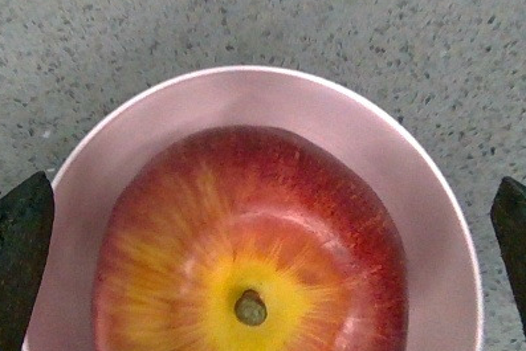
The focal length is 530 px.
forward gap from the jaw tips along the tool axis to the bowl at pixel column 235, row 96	5.9 cm
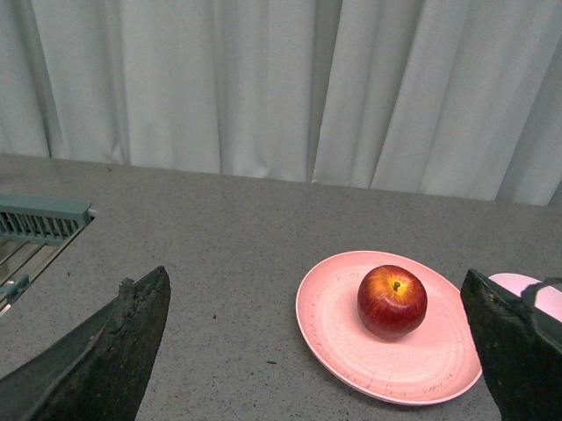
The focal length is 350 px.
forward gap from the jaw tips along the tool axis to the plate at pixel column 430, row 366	17.7 cm
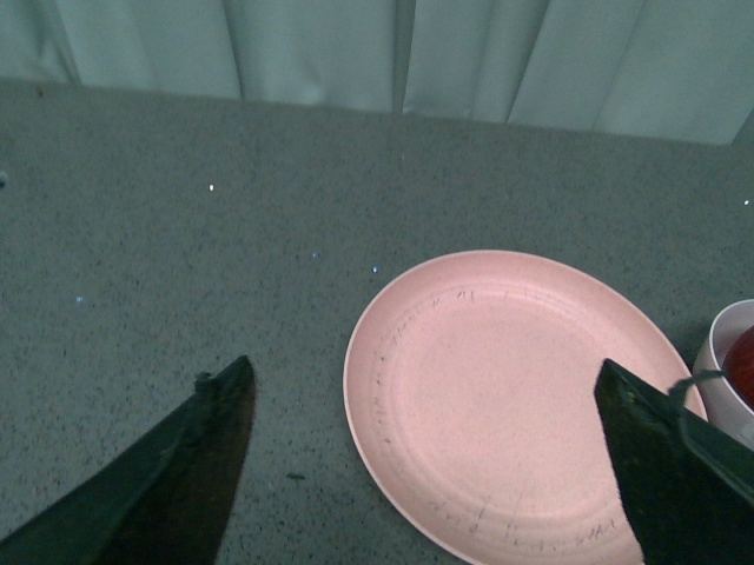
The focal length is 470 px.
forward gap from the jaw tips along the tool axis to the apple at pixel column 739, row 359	15.6 cm
